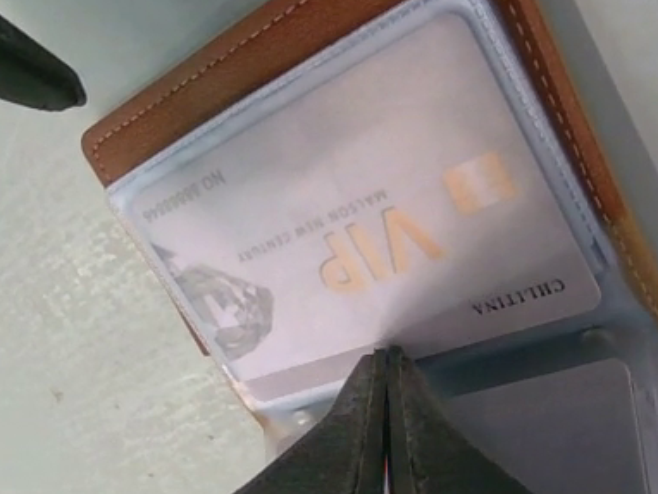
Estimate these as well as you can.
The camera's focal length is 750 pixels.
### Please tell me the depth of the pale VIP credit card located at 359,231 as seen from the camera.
135 mm.

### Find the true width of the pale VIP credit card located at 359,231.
52 mm.

